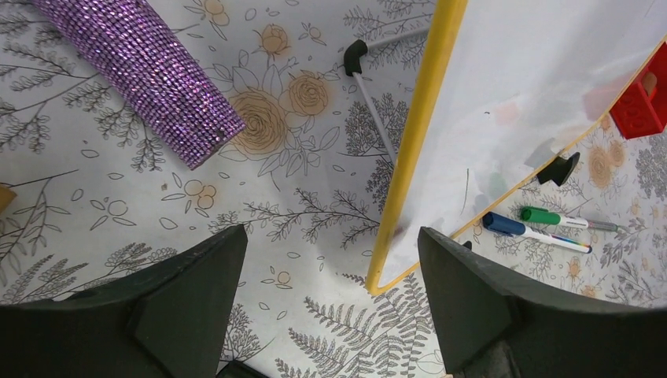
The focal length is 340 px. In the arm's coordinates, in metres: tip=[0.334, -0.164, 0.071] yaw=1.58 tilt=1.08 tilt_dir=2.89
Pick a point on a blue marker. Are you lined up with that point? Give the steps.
Blue marker: at (501, 224)
Where the gripper would land if lowered straight down: (288, 237)
Offset right in the image ≈ 0.174 m
Offset up in the image ≈ 0.011 m
Image right, in the arm's axes = (cos(yaw), sin(yaw)) = (cos(1.58), sin(1.58)) = (-0.009, 1.000)
Image up, in the arm's axes = (-sin(yaw), cos(yaw)) = (-1.000, -0.009)
Move = offset right * image right + offset up * image up = 0.174 * (-0.009, 1.000) + 0.011 * (-1.000, -0.009) = (-0.013, 0.174) m
Target = tip + move = (0.334, -0.164) + (-0.013, 0.174) = (0.321, 0.010) m
Length of the move = sqrt((-0.013)^2 + 0.174^2) = 0.174 m
Lined up (within 0.02 m)? 0.174 >= 0.02, so no
